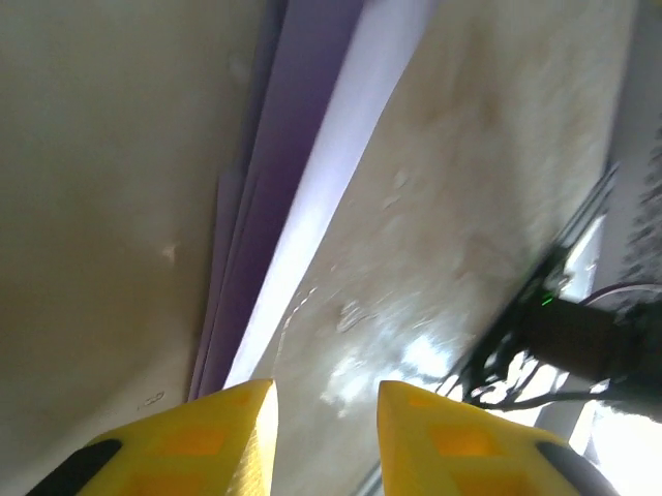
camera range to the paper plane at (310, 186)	12.3 cm.
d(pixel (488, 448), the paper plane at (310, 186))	8.3 cm.
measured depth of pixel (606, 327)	30.0 cm.
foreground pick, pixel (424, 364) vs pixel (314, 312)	Pixel (314, 312).
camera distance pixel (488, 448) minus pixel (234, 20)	-2.6 cm.
